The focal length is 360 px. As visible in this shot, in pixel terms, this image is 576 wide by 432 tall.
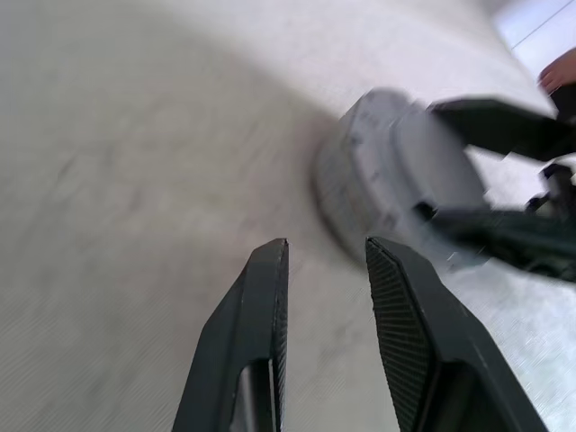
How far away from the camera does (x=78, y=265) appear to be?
3.94 inches

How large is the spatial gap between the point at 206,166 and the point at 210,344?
3.61 inches

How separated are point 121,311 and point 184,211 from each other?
4.1cm

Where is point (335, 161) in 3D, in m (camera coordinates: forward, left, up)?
(0.165, -0.023, 0.026)

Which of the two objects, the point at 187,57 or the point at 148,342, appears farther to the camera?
the point at 187,57

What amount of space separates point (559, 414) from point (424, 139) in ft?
0.532

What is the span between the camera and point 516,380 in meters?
0.057

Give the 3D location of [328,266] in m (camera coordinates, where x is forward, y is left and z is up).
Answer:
(0.155, -0.019, -0.022)

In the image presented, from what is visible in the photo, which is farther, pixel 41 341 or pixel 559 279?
pixel 559 279

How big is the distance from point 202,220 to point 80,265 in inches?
1.67

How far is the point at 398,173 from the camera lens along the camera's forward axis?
16.0cm

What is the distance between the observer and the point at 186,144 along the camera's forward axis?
14.1cm

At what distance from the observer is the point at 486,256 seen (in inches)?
5.98

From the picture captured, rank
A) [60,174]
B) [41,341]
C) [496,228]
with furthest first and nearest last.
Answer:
[496,228], [60,174], [41,341]

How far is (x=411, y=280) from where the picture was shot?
0.072 m

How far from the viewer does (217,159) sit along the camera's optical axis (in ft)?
0.480

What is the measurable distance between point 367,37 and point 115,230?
0.906 feet

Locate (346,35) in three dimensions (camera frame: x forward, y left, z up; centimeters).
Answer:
(27.8, -4.9, 14.4)

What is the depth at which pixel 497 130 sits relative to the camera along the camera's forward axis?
0.644 feet

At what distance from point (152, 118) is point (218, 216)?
0.047 metres

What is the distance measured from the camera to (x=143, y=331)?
101 millimetres

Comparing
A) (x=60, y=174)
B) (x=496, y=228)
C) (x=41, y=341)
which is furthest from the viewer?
(x=496, y=228)

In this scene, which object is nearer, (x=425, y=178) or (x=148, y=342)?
(x=148, y=342)
